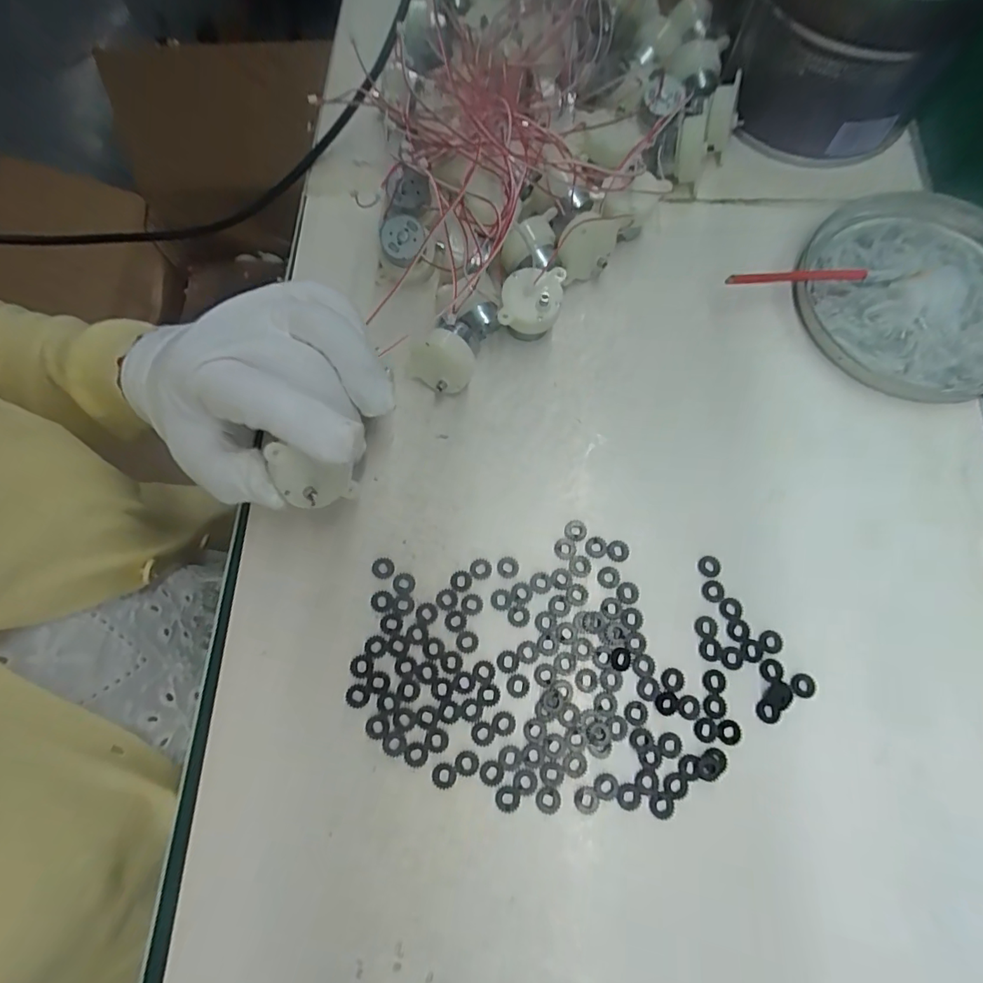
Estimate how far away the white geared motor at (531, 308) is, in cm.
27.1
